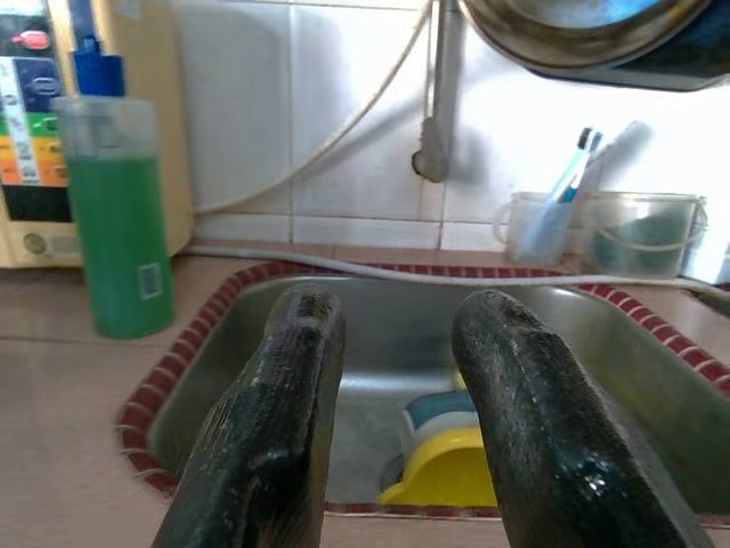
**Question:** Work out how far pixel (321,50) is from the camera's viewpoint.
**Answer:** 51 cm.

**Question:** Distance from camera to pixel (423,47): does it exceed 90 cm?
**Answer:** No.

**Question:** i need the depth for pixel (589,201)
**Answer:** 50 cm.

